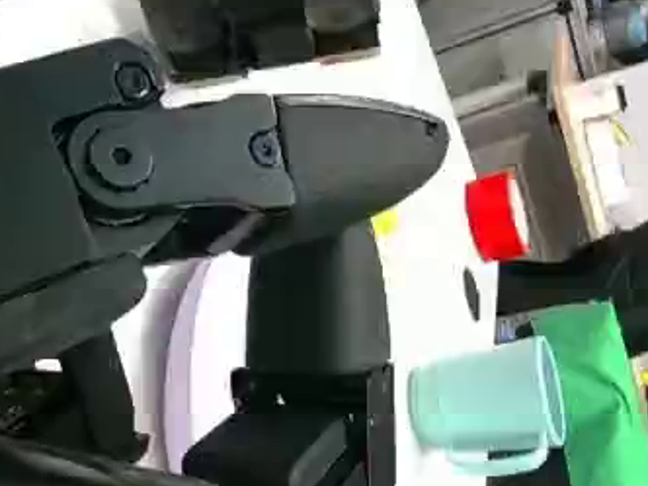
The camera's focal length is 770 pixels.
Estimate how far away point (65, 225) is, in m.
0.072
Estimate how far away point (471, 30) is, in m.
1.847
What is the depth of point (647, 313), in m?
1.380
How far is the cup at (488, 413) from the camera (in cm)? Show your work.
Real size ≈ 9.0 cm
Endpoints: (474, 354), (504, 475)
Size in the image = √((504 - 474)² + (475 - 354)²) = 125 px
Distance = focal length · real size / size in the image = 770 · 9.0 / 125 = 55.4 cm
